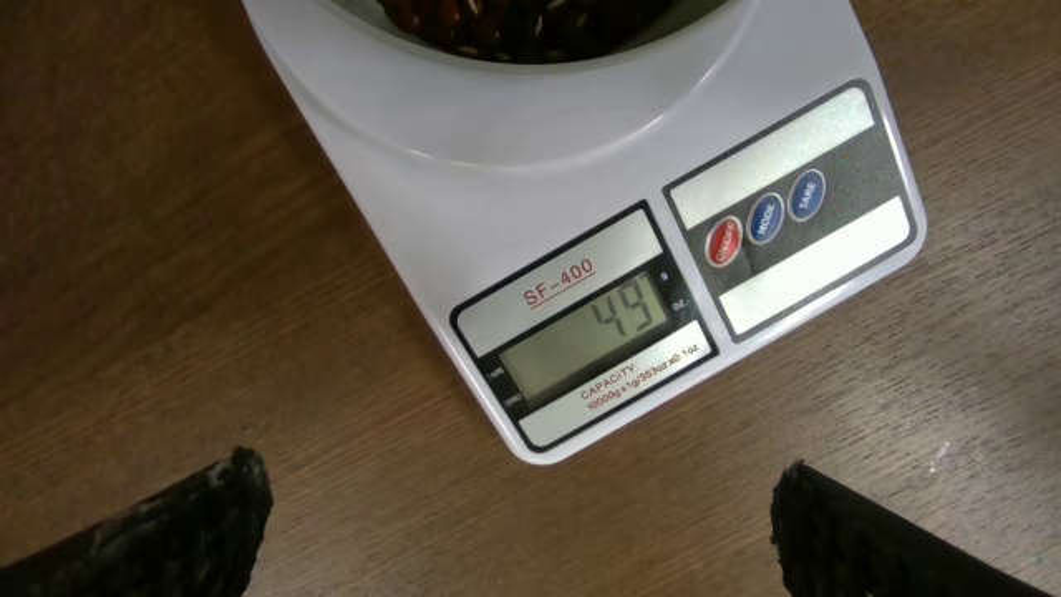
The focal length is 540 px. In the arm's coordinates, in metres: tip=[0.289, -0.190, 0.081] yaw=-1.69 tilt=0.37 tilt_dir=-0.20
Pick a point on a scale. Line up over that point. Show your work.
Scale: pixel (632, 204)
Going straight down, the gripper lands at: (521, 388)
Error right in the picture ≈ 0.033 m
Error up in the picture ≈ 0.056 m
Picture right, in the arm's axes = (cos(yaw), sin(yaw)) = (cos(-1.69), sin(-1.69)) = (-0.119, -0.993)
Picture up, in the arm's axes = (-sin(yaw), cos(yaw)) = (0.993, -0.119)
Move = error right * picture right + error up * picture up = 0.033 * (-0.119, -0.993) + 0.056 * (0.993, -0.119) = (0.052, -0.039) m
Goal = tip + move = (0.289, -0.190) + (0.052, -0.039) = (0.341, -0.229) m
Length of the move = sqrt(0.052^2 + (-0.039)^2) = 0.065 m
Lined up before the move (within 0.02 m)? 0.065 >= 0.02, so no
